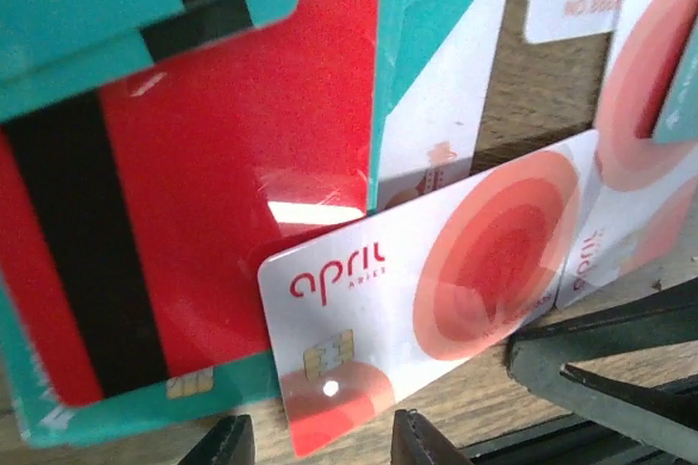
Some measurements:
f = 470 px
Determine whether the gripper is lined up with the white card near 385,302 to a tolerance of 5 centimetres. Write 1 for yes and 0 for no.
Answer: 1
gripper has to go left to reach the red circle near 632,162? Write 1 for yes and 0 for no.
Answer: 0
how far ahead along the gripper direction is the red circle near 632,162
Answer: 1.9 inches
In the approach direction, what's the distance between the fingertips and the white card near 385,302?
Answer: 0.5 inches
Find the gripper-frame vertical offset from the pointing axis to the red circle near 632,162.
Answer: up by 1.8 inches
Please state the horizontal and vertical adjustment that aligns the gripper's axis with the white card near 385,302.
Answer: right by 0.5 inches / up by 1.0 inches
